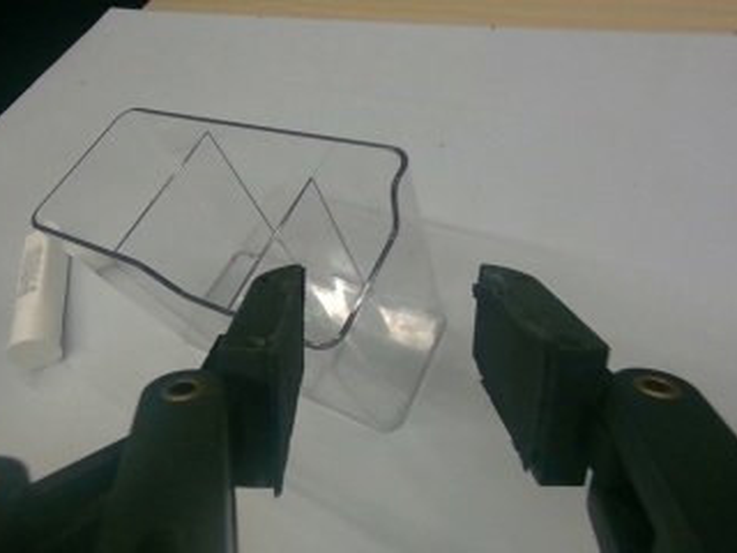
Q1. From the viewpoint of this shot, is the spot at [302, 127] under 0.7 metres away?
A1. Yes.

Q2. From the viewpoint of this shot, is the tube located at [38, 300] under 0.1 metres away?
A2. No.

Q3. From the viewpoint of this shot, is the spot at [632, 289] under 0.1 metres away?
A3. No.

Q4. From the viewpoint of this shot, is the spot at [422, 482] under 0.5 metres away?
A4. Yes.

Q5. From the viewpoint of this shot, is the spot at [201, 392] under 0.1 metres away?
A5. Yes.

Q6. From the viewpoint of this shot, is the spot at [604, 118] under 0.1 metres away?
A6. No.

